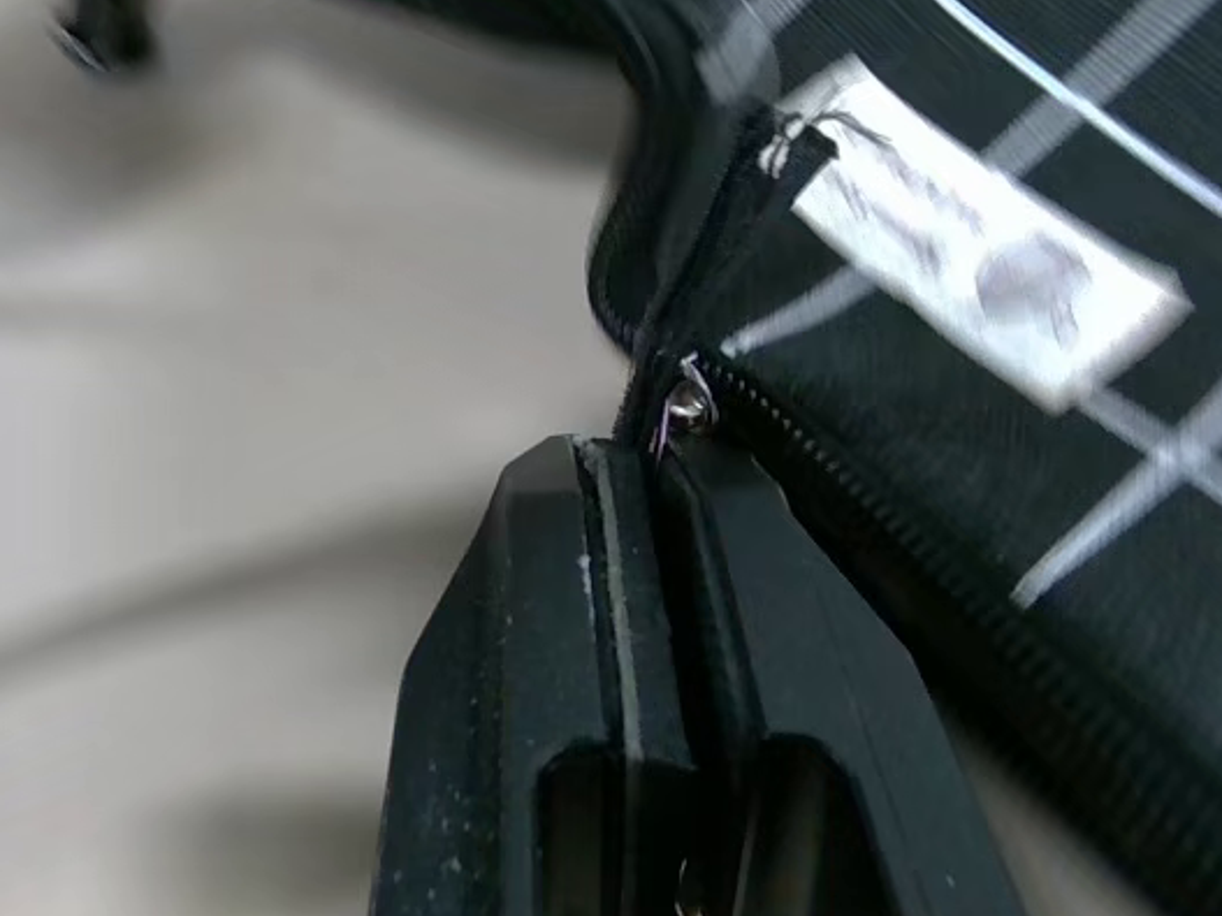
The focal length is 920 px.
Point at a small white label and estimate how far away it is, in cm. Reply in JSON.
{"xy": [1044, 300], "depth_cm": 9.0}
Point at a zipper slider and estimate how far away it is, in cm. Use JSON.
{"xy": [689, 413], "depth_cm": 8.4}
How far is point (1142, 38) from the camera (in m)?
0.103
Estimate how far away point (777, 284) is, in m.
0.092
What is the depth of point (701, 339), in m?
0.089
